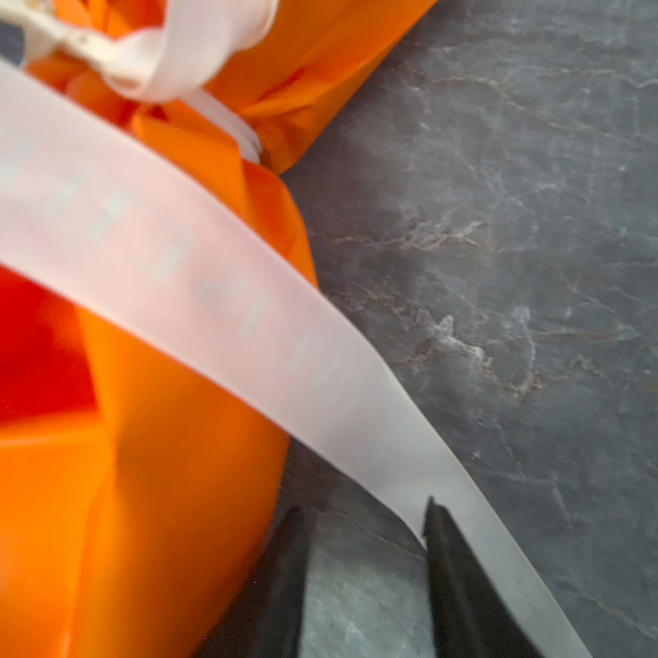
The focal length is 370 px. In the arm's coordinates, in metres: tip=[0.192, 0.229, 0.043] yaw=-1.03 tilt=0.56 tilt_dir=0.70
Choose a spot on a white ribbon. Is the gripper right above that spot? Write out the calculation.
White ribbon: at (7, 170)
Spot straight below the gripper: (370, 483)
Error right in the picture ≈ -0.041 m
Error up in the picture ≈ 0.064 m
Picture right, in the arm's axes = (cos(yaw), sin(yaw)) = (cos(-1.03), sin(-1.03)) = (0.515, -0.857)
Picture up, in the arm's axes = (-sin(yaw), cos(yaw)) = (0.857, 0.515)
Move = error right × picture right + error up × picture up = -0.041 × (0.515, -0.857) + 0.064 × (0.857, 0.515) = (0.034, 0.068) m
Goal = tip + move = (0.192, 0.229) + (0.034, 0.068) = (0.226, 0.297) m
Distance to move = √(0.034² + 0.068²) = 0.076 m
Lined up (within 0.02 m)? 0.076 ≥ 0.02, so no
